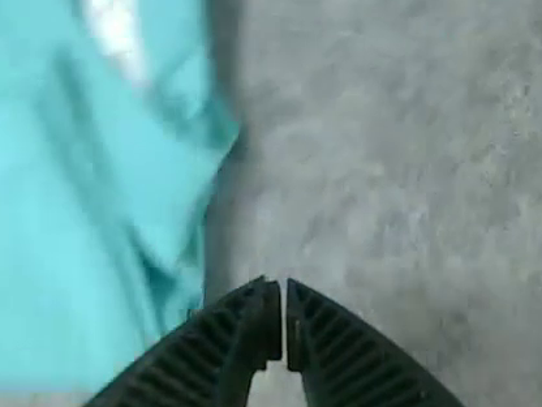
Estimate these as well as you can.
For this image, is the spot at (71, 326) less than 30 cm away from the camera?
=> Yes.
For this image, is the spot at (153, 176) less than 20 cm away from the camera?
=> Yes.
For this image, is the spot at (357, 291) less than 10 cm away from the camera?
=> No.
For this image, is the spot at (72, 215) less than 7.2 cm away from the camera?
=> No.
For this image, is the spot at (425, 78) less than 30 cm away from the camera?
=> Yes.
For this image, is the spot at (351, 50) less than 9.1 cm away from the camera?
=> No.
